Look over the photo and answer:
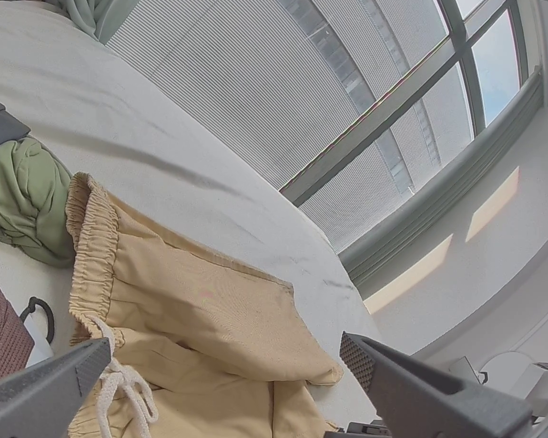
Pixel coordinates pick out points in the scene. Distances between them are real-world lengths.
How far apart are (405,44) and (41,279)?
6.098 ft

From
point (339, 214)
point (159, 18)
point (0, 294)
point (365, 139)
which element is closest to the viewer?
point (0, 294)

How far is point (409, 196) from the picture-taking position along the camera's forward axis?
191.9 centimetres

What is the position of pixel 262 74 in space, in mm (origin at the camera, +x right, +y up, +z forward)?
(-34, 717, 1125)

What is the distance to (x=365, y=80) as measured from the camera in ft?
4.360

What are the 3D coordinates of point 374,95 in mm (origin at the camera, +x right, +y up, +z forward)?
(638, 741, 1408)

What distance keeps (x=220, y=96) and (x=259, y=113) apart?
22.9 cm

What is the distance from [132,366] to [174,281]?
0.241 ft

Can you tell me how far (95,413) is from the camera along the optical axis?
102mm

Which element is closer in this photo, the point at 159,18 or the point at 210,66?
the point at 159,18

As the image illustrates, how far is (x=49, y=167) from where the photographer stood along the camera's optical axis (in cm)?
16.5

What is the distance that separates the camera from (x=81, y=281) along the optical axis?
5.16 inches

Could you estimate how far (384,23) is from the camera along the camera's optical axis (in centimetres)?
113.5

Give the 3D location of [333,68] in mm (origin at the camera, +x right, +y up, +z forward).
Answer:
(352, 804, 1225)

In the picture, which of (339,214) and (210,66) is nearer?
(210,66)

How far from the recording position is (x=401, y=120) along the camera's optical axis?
4.742ft

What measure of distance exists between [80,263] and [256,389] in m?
0.252

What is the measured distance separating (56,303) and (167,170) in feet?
1.136

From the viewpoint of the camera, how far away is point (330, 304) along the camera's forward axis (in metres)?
0.740

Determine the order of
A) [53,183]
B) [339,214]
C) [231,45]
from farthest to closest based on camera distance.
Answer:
[339,214], [231,45], [53,183]

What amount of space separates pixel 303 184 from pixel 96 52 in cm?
126.2

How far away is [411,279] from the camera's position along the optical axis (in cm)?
194.8

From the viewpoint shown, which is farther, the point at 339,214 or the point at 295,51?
the point at 339,214
